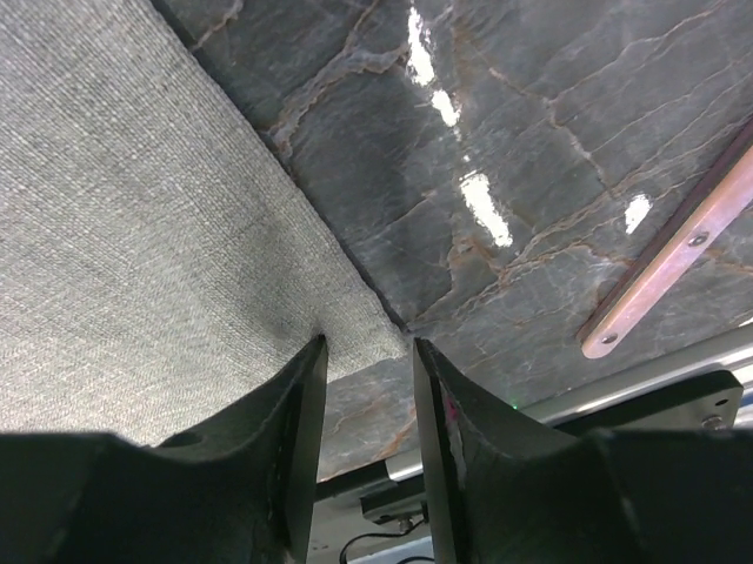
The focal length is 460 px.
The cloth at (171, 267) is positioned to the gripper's left.
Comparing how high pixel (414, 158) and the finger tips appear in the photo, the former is higher.
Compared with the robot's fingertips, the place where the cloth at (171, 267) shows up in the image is higher.
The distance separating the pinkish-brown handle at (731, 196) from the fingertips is 11.1 centimeters.
